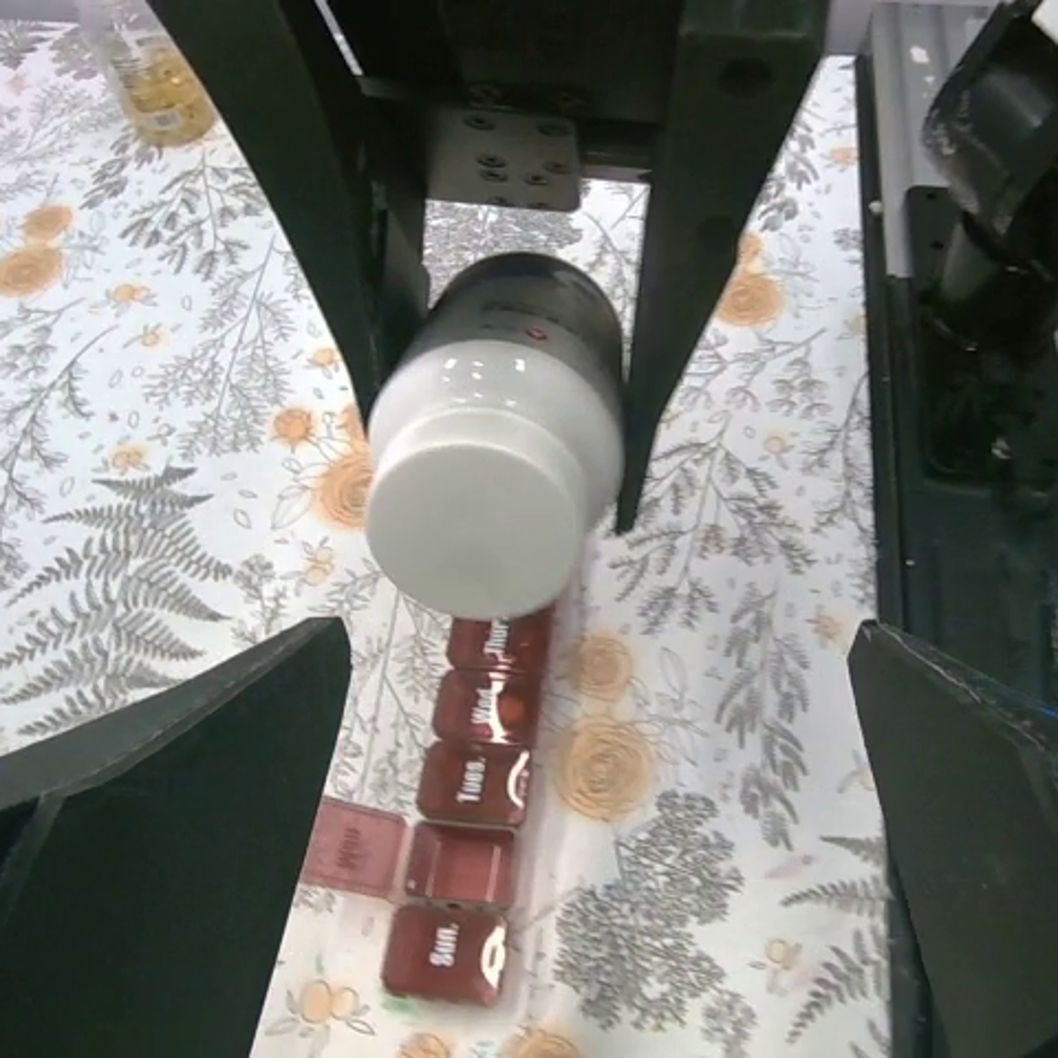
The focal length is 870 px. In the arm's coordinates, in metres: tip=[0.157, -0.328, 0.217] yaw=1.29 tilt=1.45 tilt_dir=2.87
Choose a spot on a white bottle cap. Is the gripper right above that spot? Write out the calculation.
White bottle cap: at (481, 501)
Where the gripper would land: (620, 876)
Error right in the picture ≈ -0.020 m
Error up in the picture ≈ 0.017 m
Picture right, in the arm's axes = (cos(yaw), sin(yaw)) = (cos(1.29), sin(1.29)) = (0.277, 0.961)
Picture up, in the arm's axes = (-sin(yaw), cos(yaw)) = (-0.961, 0.277)
Move = error right × picture right + error up × picture up = -0.020 × (0.277, 0.961) + 0.017 × (-0.961, 0.277) = (-0.022, -0.015) m
Goal = tip + move = (0.157, -0.328) + (-0.022, -0.015) = (0.135, -0.343) m
Distance to move = √((-0.022)² + (-0.015)²) = 0.027 m
Lined up (within 0.02 m)? 0.027 ≥ 0.02, so no
